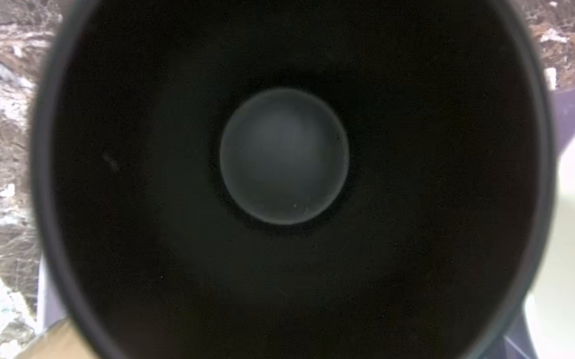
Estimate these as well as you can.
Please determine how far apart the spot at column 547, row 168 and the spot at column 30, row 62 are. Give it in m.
0.198 meters
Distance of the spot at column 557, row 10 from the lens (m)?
0.149 meters
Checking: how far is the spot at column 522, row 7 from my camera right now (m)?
0.149 meters
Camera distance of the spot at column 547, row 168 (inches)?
2.2 inches
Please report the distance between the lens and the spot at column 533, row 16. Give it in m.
0.150 meters
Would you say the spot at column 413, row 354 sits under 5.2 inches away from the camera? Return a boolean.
True
